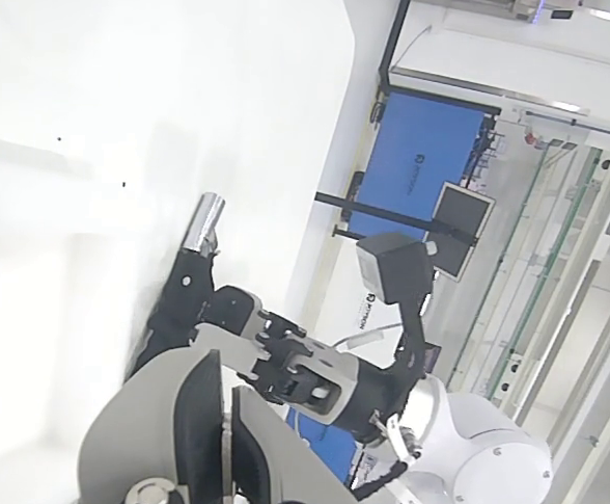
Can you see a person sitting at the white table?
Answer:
No, nobody is there.
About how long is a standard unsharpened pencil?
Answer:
A standard unsharpened pencil is about 19 centimetres long.
What's the 3D distance the spot at pixel x=21, y=379 to the spot at x=226, y=450 (cm)? No need to be exact. Format: JSON
Answer:
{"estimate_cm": 15}
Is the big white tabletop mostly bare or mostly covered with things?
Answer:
Mostly bare.
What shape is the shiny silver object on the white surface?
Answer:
It is roughly cylindrical, like a short tube.
